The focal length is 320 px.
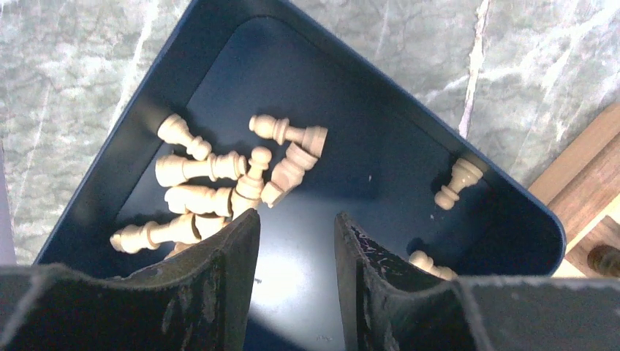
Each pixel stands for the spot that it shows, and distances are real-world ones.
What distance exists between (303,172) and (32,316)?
0.475 ft

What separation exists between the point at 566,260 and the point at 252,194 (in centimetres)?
16.8

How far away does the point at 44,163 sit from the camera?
0.195 meters

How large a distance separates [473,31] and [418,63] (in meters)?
0.032

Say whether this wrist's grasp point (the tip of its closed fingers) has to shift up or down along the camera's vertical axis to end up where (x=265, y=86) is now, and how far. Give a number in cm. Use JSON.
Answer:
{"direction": "up", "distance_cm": 6.8}

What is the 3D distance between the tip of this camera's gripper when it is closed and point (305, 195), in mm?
39

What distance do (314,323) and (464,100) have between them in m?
0.163

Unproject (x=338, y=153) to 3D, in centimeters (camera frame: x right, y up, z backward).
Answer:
(1.7, 1.4, -18.1)

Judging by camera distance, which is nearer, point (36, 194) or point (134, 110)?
point (134, 110)

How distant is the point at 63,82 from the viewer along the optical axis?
0.185 meters

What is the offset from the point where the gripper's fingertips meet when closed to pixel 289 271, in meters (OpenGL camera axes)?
(-0.006, -0.041, -0.049)

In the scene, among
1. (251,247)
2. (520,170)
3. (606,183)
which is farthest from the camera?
(520,170)

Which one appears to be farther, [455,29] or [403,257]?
[403,257]

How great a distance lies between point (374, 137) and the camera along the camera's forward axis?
178mm

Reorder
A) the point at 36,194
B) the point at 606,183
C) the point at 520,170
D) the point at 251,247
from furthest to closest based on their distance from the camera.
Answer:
1. the point at 36,194
2. the point at 520,170
3. the point at 606,183
4. the point at 251,247

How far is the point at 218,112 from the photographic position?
0.593 ft

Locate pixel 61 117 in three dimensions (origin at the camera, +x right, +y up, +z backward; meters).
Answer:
(-0.150, 0.036, -0.189)

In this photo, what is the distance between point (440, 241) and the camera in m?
0.187

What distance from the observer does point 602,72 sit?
6.56 inches

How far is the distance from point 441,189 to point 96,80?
0.208m

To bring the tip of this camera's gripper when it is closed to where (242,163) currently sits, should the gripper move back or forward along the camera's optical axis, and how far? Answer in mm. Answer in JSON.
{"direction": "forward", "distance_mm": 25}

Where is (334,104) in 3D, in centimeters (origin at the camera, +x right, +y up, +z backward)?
(1.4, 4.0, -17.6)

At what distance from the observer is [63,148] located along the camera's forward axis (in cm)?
19.3

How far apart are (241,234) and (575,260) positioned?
0.562 ft

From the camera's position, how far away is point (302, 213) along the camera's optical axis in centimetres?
19.0

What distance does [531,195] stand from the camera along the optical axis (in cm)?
12.3

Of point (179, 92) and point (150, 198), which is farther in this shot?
point (150, 198)
